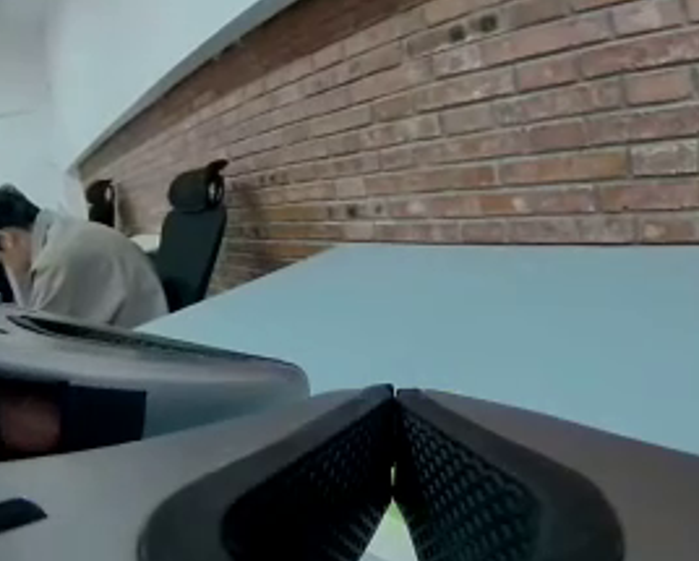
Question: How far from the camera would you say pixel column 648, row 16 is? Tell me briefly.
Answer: It's 408 millimetres away.

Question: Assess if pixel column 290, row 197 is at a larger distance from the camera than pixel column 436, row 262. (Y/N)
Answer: Y

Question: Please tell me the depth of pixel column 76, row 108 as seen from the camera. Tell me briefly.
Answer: About 2444 millimetres.

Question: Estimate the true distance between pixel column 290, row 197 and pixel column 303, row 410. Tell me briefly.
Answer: That's roughly 1126 millimetres.

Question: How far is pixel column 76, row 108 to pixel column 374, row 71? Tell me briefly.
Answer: Best guess: 2747 millimetres.

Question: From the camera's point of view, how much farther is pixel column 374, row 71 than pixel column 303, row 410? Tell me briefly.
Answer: 703 millimetres behind.

